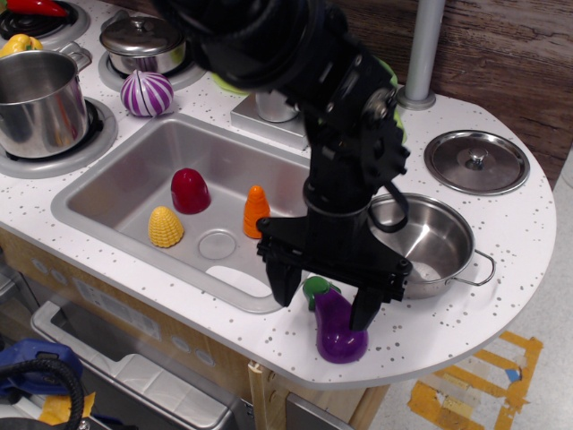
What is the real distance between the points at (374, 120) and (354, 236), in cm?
9.1
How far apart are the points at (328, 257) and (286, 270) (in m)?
0.04
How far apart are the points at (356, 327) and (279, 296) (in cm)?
5.7
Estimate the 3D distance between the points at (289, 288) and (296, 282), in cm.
1.6
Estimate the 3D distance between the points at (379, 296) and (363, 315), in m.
0.03
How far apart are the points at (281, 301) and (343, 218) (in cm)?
10.8
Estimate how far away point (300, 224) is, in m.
0.36
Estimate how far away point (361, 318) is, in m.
0.36
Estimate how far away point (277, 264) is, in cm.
35.7
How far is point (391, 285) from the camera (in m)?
0.34
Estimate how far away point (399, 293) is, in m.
0.34
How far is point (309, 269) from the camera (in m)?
0.36
